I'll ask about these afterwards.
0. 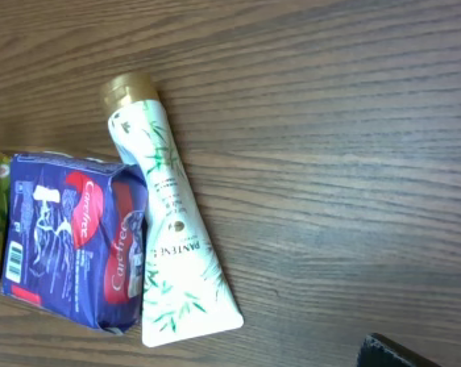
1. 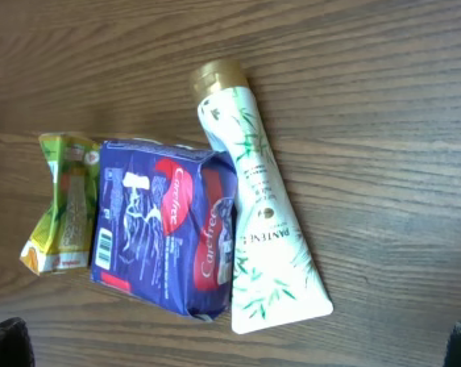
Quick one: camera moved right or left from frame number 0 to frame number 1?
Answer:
left
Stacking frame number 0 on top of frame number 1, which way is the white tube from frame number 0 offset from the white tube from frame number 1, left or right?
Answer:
left
